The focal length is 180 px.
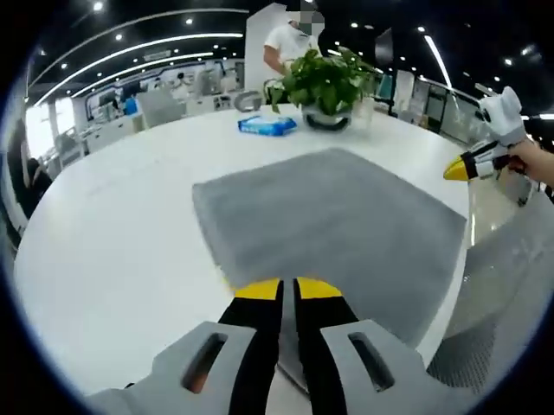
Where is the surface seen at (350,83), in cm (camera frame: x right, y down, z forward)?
(19.7, -34.8, 43.7)

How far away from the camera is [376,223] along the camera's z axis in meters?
0.22

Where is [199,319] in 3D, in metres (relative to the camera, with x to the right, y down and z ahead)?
(-0.071, 0.100, 0.120)

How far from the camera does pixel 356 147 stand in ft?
1.53

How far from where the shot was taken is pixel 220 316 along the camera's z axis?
126mm

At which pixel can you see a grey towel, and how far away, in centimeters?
(333, 220), 22.5 centimeters

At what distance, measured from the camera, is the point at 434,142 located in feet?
2.51

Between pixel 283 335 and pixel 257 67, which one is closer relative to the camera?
pixel 283 335

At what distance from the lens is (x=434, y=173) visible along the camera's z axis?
384mm

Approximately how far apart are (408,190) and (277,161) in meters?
0.27

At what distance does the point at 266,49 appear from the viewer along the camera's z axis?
110.3cm

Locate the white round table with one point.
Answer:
(112,225)

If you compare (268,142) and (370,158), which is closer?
(370,158)

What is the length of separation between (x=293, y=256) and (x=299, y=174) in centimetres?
17.4

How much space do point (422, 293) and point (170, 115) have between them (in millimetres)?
1777

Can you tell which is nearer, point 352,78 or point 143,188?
point 143,188

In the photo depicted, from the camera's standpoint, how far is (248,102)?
33.06 inches

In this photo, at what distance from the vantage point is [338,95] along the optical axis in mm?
467

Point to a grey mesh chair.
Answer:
(506,285)

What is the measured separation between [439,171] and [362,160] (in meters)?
0.29
